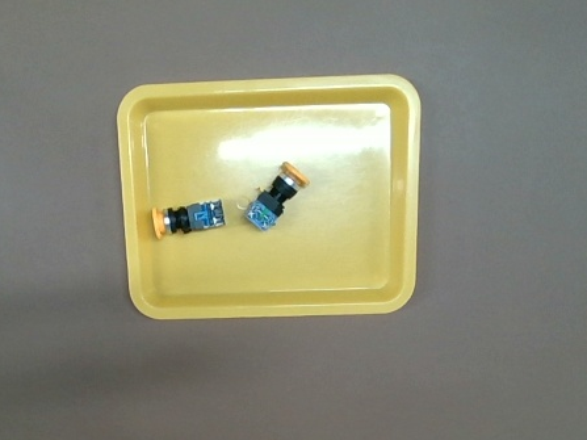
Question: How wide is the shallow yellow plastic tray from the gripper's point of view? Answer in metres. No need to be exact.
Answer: Roughly 0.34 metres

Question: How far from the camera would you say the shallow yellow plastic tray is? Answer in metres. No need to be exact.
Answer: Roughly 0.61 metres

